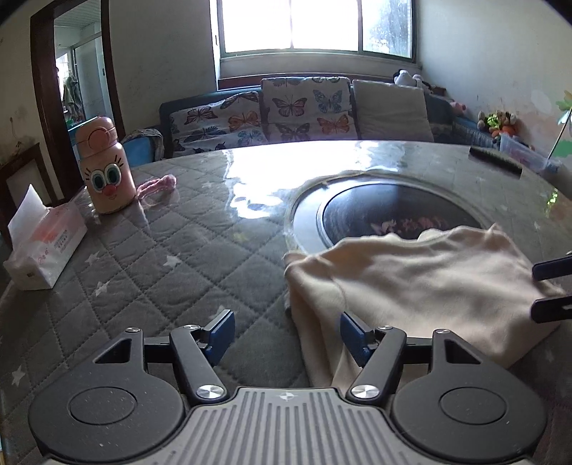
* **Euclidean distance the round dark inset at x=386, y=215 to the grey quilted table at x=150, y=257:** 293 millimetres.
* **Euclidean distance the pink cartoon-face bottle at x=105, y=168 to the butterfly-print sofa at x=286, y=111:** 1529 millimetres.
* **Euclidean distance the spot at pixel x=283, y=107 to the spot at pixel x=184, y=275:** 1656 millimetres.
